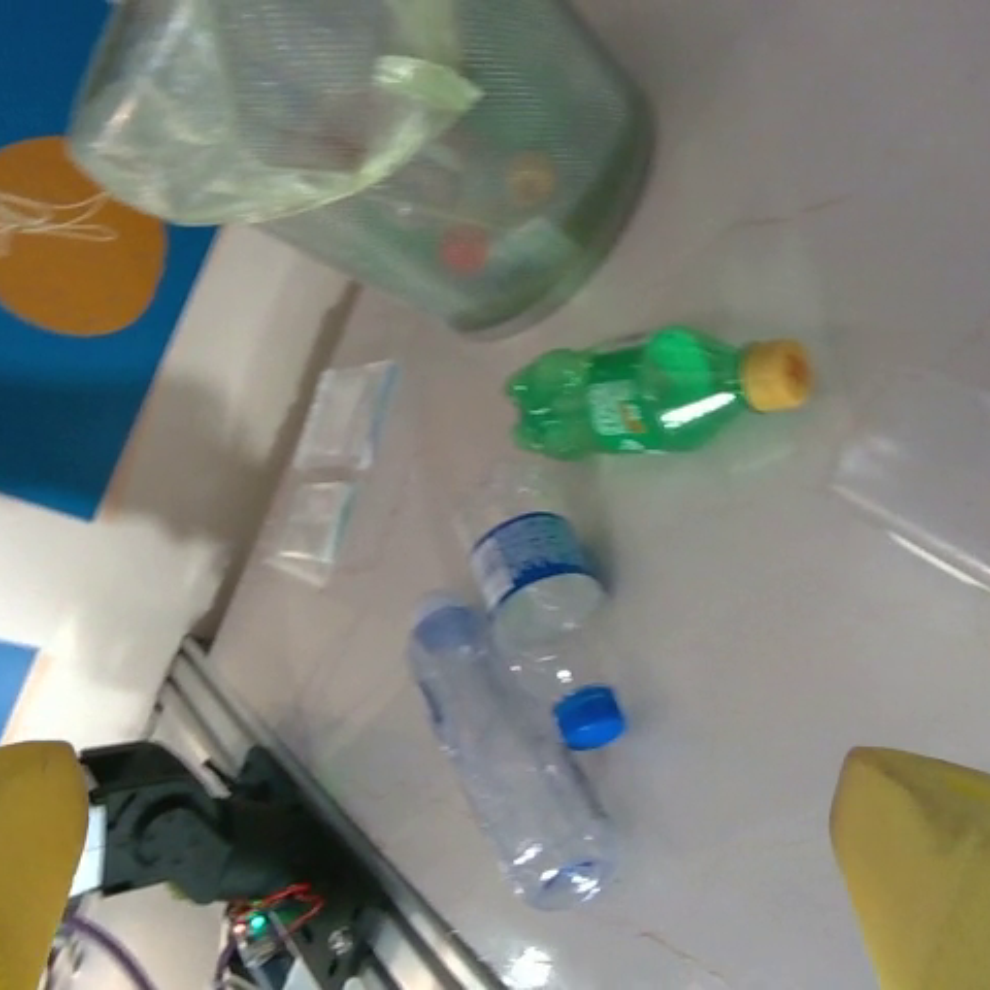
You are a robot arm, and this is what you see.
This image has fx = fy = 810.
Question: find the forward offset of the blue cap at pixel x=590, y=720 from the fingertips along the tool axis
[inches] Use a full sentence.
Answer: In the gripper's forward direction, the gap from the tips to the blue cap at pixel x=590, y=720 measures 8.2 in.

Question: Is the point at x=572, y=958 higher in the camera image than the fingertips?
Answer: No.

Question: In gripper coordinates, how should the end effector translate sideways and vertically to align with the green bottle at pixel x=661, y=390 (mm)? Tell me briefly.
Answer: Go 94 mm to the right and 52 mm down.

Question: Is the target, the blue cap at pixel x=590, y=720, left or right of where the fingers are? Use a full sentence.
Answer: In this image, the blue cap at pixel x=590, y=720 sits on the gripper's right.

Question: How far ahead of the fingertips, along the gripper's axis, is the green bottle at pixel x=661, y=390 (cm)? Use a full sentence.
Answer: Along the tool axis, the green bottle at pixel x=661, y=390 sits beyond the tool tip by 28.5 cm.

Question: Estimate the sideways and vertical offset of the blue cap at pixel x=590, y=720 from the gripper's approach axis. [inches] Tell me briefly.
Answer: You'd move 2.4 in to the right and 7.0 in down.

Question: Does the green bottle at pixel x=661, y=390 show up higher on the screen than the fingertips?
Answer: Yes.

